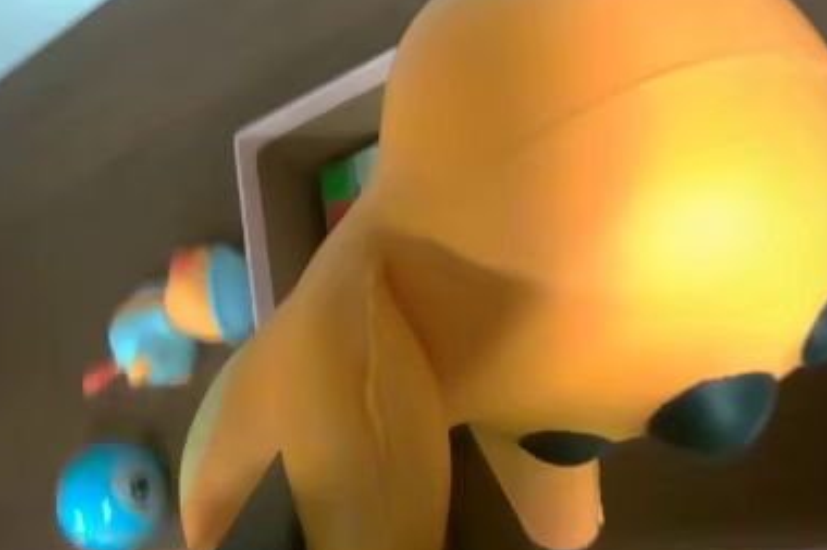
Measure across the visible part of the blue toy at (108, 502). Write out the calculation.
Physical span ≈ 5.8 cm
Edge pixels: (57, 502), (166, 502)
Span in pixels = 166 - 57 = 109 px
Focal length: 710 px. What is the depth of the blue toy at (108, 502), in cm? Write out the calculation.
Distance = focal length · physical span / span in pixels = 710 · 5.8 / 109 = 37.8 cm
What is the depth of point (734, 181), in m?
0.077
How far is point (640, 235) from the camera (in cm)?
7.8
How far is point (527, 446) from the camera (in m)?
0.096
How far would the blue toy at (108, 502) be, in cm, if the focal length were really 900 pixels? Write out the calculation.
Distance = focal length · physical span / span in pixels = 900 · 5.8 / 109 = 47.9 cm
